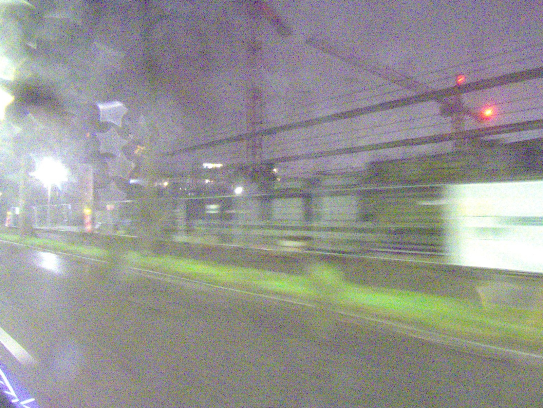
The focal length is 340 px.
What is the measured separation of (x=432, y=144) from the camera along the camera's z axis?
1641 centimetres

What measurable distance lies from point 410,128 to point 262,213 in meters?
11.5

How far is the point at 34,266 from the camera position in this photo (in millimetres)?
10085

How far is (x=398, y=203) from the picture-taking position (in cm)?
1790

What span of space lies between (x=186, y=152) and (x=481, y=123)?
21.5 m

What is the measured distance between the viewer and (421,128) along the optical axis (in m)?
16.2

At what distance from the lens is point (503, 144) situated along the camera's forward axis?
15.8m

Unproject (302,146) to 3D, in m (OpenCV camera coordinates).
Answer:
(1.89, -3.37, 20.53)

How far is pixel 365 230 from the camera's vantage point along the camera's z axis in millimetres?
19070

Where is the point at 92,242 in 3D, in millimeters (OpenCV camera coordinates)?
(-9412, 1981, 17709)

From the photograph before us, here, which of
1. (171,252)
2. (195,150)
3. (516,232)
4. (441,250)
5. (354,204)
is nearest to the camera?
(516,232)

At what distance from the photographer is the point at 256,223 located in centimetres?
2464

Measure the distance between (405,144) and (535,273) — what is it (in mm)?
10873

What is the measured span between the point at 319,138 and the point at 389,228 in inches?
246

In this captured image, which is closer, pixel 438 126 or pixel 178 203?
pixel 178 203

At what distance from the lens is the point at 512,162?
45.2 ft

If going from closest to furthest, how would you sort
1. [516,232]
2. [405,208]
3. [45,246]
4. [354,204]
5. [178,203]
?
[516,232] < [178,203] < [45,246] < [405,208] < [354,204]

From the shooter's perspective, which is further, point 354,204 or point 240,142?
point 240,142

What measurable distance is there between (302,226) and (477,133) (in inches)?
399

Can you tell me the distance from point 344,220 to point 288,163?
5.25m

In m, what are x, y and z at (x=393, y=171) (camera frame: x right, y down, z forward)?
(6.53, -1.70, 18.14)

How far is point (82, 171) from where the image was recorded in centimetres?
5576

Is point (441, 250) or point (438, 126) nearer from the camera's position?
point (441, 250)
